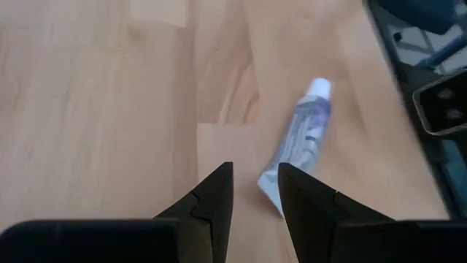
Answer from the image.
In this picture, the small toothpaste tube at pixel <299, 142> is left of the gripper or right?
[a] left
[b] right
[b]
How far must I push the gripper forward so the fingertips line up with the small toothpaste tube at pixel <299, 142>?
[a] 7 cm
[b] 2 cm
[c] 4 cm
[c]
